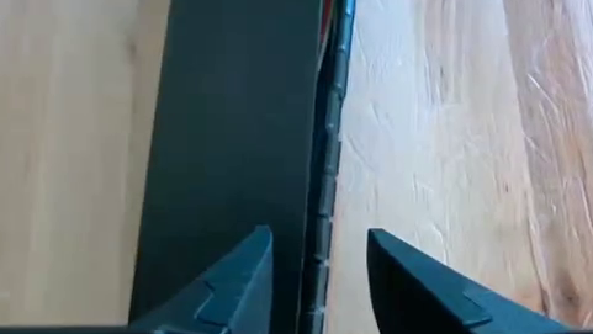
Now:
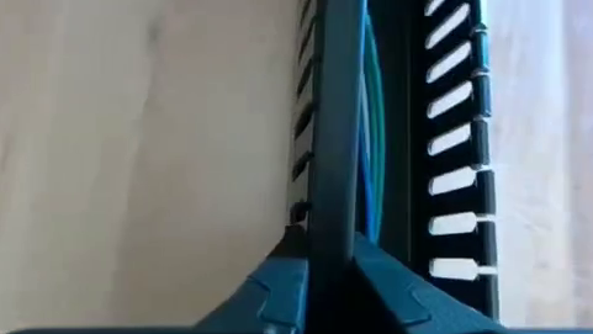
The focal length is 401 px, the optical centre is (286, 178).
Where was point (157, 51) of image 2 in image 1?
[132, 63]
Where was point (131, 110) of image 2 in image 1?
[117, 115]
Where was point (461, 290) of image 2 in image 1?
moved
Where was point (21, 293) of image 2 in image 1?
[47, 276]
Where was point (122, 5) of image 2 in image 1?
[101, 31]
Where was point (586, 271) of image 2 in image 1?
[551, 191]
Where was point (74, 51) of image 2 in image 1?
[67, 75]
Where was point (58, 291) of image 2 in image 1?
[76, 270]
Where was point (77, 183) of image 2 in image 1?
[81, 181]
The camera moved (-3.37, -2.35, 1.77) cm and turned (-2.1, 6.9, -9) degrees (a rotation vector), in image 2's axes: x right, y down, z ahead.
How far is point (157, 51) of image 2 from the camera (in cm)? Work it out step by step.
In image 1: (132, 63)
Lens distortion: small
Without the rotation = (132, 63) rotated by (2.1, -6.9, 9) degrees = (94, 12)
Shift in x = 94 − 157 = -63 px
Pixels from centre = 94 − 286 = -192 px
Depth = (focal length × move right − pixels from centre × move ahead) / shift = (401 × (-3.37) − (-192) × 1.77) / (-63) = (-1351.37 − (-339.84)) / (-63) = -1011.53 / (-63) = 16.1 cm
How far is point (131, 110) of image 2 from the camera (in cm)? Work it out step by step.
In image 1: (117, 115)
Lens distortion: small
Without the rotation = (117, 115) rotated by (2.1, -6.9, 9) degrees = (70, 64)
Shift in x = 70 − 131 = -61 px
Pixels from centre = 70 − 286 = -216 px
Depth = (focal length × move right − pixels from centre × move ahead) / shift = (401 × (-3.37) − (-216) × 1.77) / (-61) = (-1351.37 − (-382.32)) / (-61) = -969.05 / (-61) = 15.9 cm
